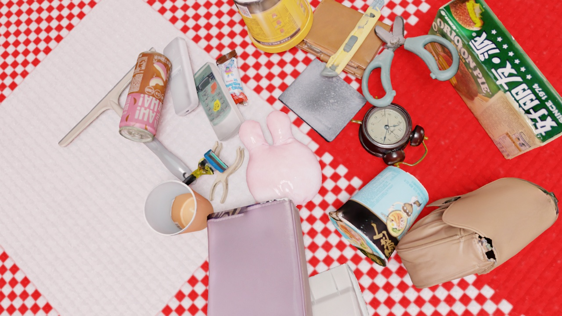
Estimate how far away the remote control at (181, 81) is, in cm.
70.9
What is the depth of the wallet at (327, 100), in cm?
68.2
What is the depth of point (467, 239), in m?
0.483
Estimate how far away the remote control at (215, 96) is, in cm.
68.7
